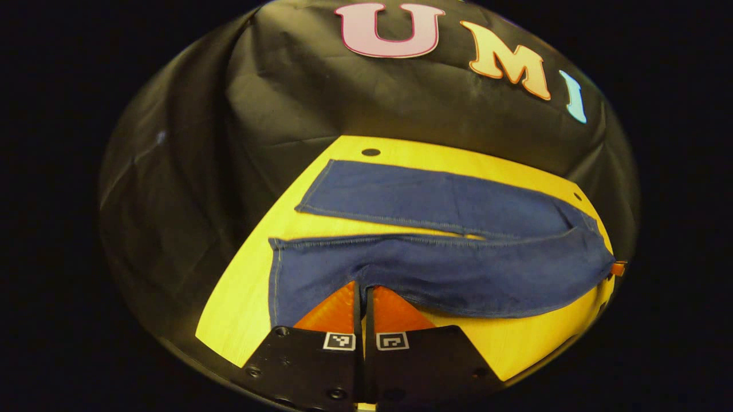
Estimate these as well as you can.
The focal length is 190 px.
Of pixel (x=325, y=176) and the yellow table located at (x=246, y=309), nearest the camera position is the yellow table located at (x=246, y=309).
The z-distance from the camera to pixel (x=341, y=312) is nine centimetres.
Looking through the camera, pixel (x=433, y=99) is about forty-two centimetres away.
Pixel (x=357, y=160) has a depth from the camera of forty-five centimetres.
